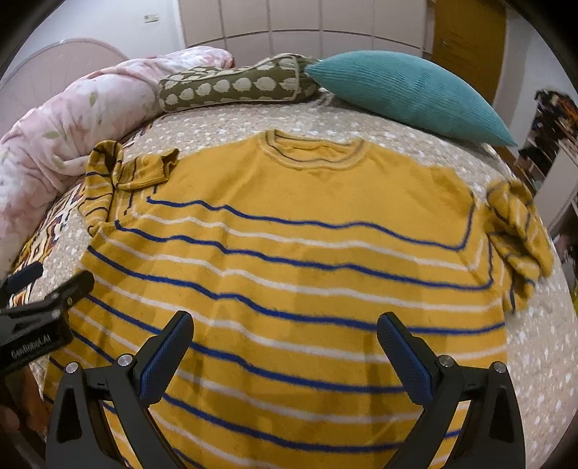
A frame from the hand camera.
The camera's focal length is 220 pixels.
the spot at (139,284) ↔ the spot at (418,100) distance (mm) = 482
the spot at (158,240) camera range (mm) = 193
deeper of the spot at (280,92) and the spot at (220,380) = spot at (280,92)
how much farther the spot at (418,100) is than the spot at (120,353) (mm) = 143
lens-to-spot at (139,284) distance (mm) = 168
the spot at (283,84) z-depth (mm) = 351
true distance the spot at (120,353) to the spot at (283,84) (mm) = 485
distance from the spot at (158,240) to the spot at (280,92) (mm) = 375
